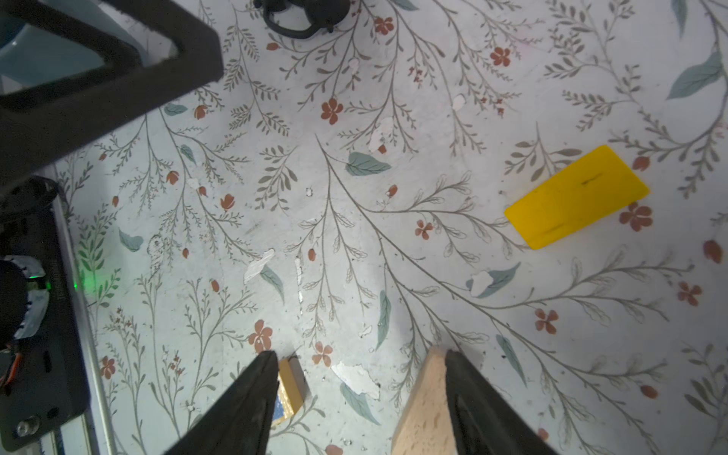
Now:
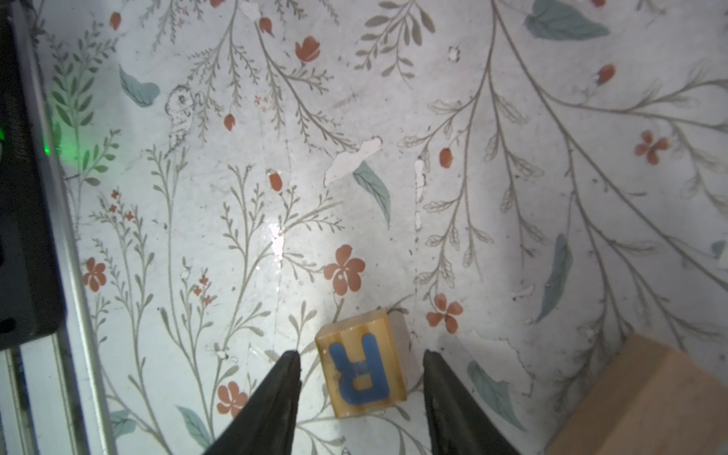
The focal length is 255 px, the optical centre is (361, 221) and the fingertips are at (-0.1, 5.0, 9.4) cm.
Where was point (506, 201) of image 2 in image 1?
[349, 276]
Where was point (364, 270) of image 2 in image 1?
[272, 334]
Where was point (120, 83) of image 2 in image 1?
[119, 239]
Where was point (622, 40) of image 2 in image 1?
[398, 170]
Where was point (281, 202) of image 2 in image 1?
[220, 298]
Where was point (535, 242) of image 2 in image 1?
[368, 298]
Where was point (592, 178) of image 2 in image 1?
[394, 253]
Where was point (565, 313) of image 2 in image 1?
[391, 340]
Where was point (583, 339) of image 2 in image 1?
[404, 356]
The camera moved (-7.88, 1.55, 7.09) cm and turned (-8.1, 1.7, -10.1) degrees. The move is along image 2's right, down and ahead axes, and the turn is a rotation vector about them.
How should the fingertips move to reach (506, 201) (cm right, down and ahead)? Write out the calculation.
In image 1: (349, 276)
Lens distortion: small
Corrected for the turn = (349, 276) rotated by (8.1, -1.7, 10.1) degrees = (336, 236)
Shift in x = 336 − 506 = -170 px
Pixels from centre = 336 − 361 = -25 px
Depth = (focal length × move right − pixels from centre × move ahead) / shift = (255 × (-7.88) − (-25) × 7.09) / (-170) = (-2009.4 − (-177.25)) / (-170) = -1832.15 / (-170) = 10.8 cm
Right of the camera = (x − centre x) × depth / focal length = (506 − 361) × 10.8 / 255 = 6.1 cm
Down from the camera = (y − centre y) × depth / focal length = (201 − 221) × 10.8 / 255 = -0.8 cm
Offset = (right, down, depth) − fingertips = (6.1, -0.8, 10.8) − (-0.1, 5.0, 9.4) = (6.2, -5.8, 1.4) cm
If I closed now, would that point be between the fingertips? no
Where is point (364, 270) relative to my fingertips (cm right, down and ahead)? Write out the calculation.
In image 1: (272, 334)
Lens distortion: small
Corrected for the turn = (272, 334) rotated by (8.1, -1.7, 10.1) degrees = (253, 277)
Shift in x = 253 − 364 = -111 px
Pixels from centre = 253 − 361 = -108 px
Depth = (focal length × move right − pixels from centre × move ahead) / shift = (255 × (-7.88) − (-108) × 7.09) / (-111) = (-2009.4 − (-765.72)) / (-111) = -1243.68 / (-111) = 11.2 cm
Right of the camera ≈ 0.1 cm
Down from the camera ≈ 2.0 cm
Offset = (right, down, depth) − fingertips = (0.1, 2.0, 11.2) − (-0.1, 5.0, 9.4) = (0.2, -3.0, 1.8) cm
If I closed now, would that point be between the fingertips? no
